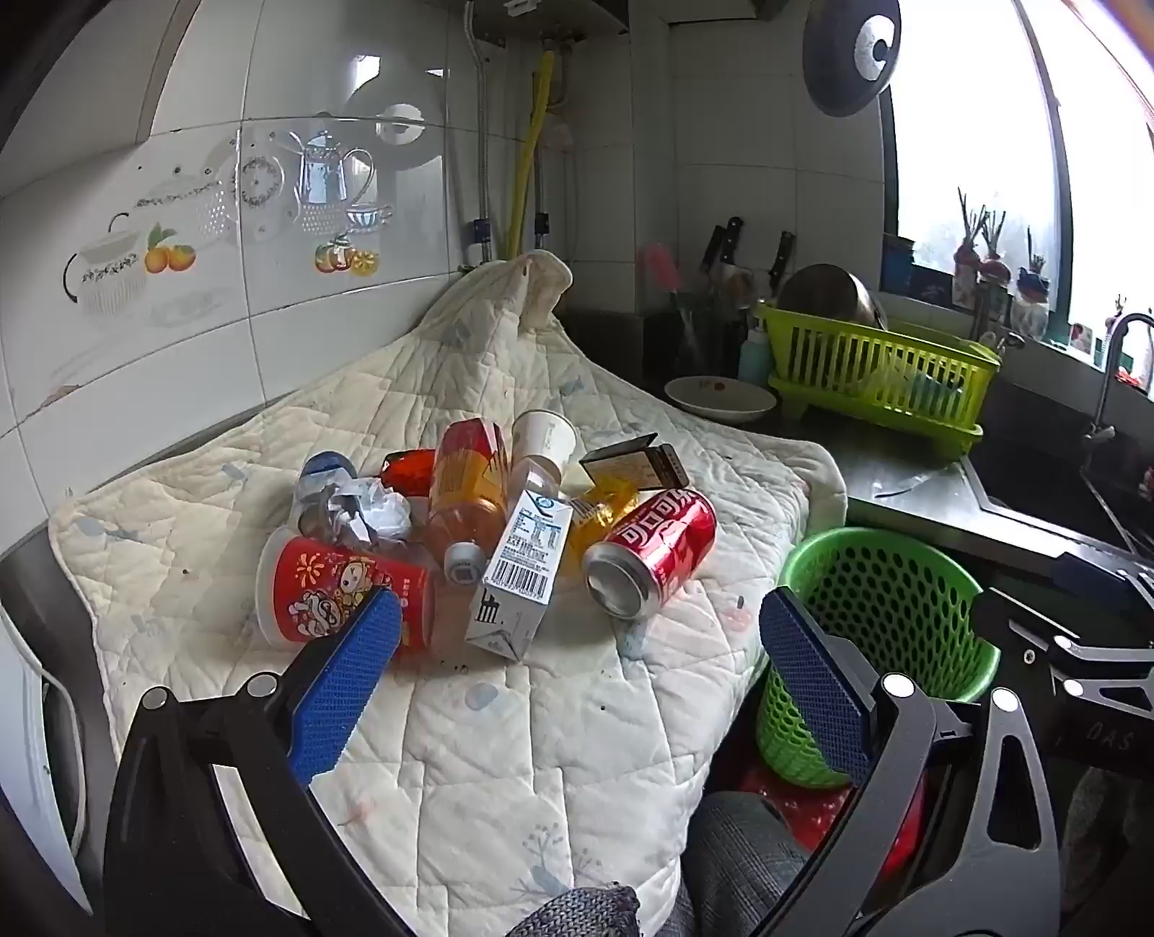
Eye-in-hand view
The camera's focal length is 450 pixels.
Left or right: which direction should I push the green basket located at (x=879, y=590) to close its gap with the photo's centre line?
Answer: left
Placing a thin print of this photo face up on a lightbox and looking down, which side would the paper cup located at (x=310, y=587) appear on: right or left?
Answer: left
